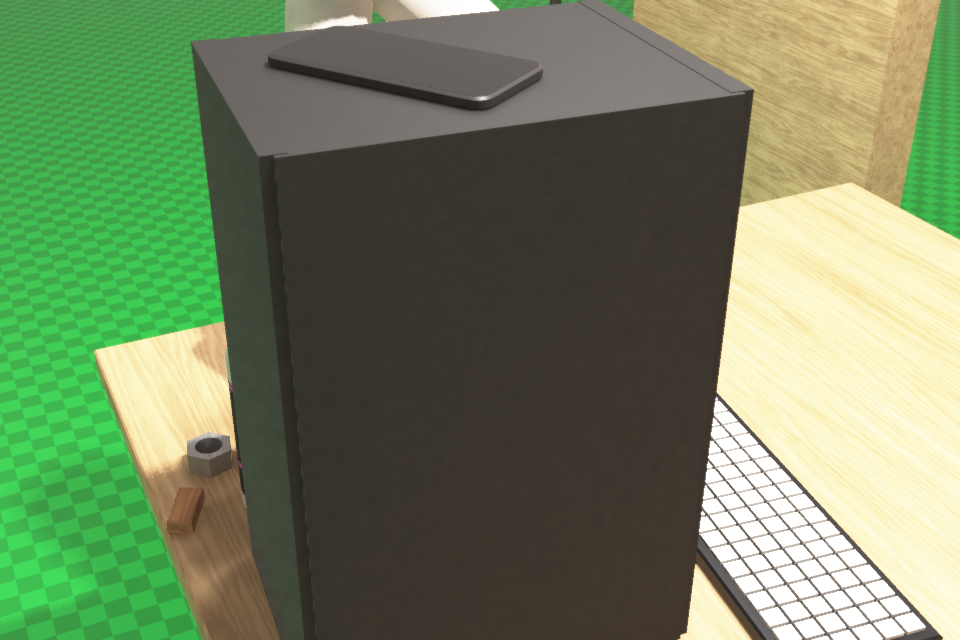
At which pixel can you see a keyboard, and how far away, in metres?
[789,552], 0.972 metres

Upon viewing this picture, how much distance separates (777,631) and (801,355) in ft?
1.434

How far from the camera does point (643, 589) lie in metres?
0.869

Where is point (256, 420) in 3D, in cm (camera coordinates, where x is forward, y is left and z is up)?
(80.7, 15.1, -6.8)

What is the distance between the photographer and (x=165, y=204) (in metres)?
3.041

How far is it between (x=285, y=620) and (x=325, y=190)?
369 mm

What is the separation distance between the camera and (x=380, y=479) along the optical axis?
0.731m

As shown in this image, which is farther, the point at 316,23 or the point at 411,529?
the point at 316,23

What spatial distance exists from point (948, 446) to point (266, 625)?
65.1 cm

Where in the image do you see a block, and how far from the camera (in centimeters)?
(185,510), 101.9 centimeters

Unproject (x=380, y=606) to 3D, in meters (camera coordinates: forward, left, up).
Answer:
(0.782, 0.065, -0.187)

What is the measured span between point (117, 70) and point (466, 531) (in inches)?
138.90

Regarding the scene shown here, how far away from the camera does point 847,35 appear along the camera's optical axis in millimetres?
1983

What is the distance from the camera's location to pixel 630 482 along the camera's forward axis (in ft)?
2.662

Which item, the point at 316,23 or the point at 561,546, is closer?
the point at 561,546

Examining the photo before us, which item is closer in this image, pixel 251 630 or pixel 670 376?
pixel 670 376

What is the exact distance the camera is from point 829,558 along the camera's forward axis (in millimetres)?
966

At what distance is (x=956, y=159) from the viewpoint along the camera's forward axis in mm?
3321

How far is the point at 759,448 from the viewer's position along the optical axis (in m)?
1.095
